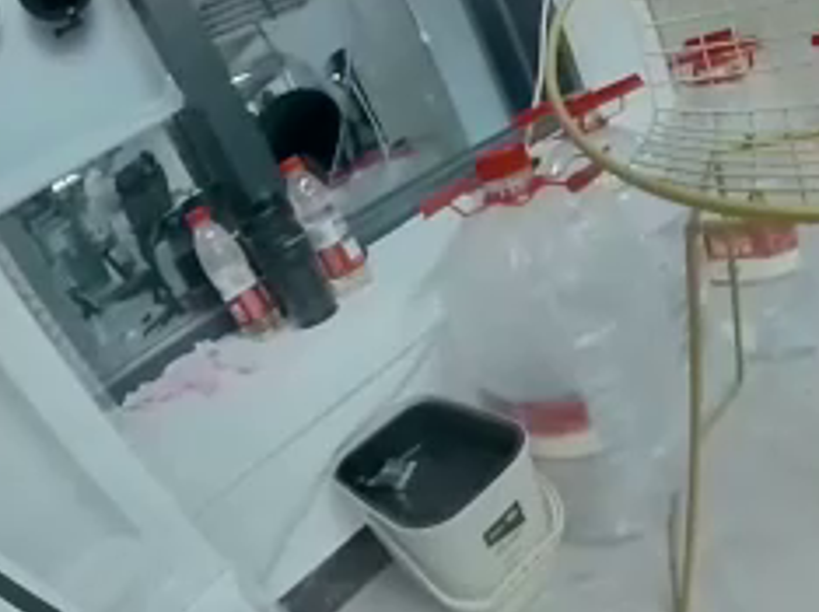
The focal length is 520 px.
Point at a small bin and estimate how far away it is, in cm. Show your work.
Pixel: (442, 491)
Edges: (392, 412), (534, 590)
Span in the image = √((534 − 392)² + (590 − 412)²) = 228 px
True span ≈ 31.8 cm
Depth = focal length × true span ÷ span in the image = 520 × 31.8 ÷ 228 = 72.5 cm
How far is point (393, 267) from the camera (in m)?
0.860
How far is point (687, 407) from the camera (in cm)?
65.1
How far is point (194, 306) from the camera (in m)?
0.942
